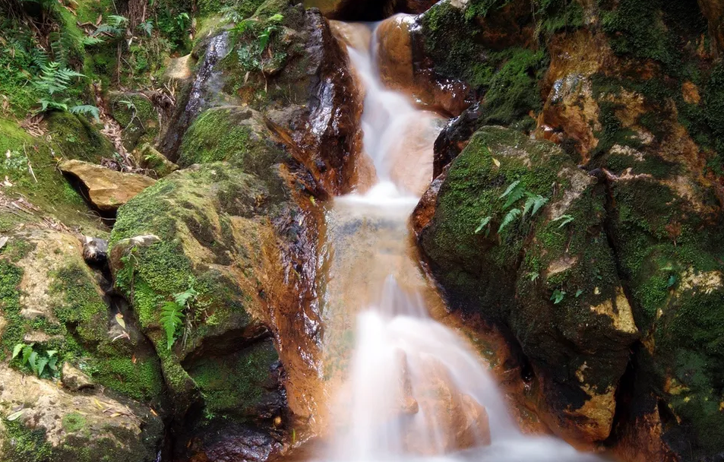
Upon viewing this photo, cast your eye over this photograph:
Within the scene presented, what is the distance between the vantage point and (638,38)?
4.96 m

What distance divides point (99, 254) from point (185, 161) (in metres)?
2.26

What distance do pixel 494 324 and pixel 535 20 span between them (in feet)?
13.1

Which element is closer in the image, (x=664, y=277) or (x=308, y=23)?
(x=664, y=277)

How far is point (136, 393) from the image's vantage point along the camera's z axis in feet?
15.2

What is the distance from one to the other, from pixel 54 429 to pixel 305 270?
2908 mm

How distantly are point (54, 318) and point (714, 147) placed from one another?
5.83m

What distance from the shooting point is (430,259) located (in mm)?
6414

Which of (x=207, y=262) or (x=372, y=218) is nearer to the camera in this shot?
(x=207, y=262)

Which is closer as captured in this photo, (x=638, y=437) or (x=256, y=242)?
(x=638, y=437)

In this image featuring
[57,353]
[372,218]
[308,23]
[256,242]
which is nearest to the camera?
[57,353]

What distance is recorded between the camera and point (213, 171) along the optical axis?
20.9ft

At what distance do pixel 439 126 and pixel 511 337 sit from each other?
4171 mm

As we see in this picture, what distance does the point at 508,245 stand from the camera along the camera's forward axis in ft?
17.9

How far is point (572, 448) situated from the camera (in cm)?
506

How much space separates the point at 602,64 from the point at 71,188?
5.72 metres

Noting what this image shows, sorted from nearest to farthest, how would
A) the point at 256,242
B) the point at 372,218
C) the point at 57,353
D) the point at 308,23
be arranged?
1. the point at 57,353
2. the point at 256,242
3. the point at 372,218
4. the point at 308,23

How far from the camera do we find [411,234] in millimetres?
6741

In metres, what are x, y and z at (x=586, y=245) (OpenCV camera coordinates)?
(2.12, 0.14, 4.87)

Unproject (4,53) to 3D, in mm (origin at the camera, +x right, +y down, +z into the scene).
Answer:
(-4104, -2049, 6778)

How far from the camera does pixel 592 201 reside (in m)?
5.02

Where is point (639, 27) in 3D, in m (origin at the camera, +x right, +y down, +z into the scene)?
(2.66, -1.95, 4.97)

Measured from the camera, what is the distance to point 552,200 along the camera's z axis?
204 inches
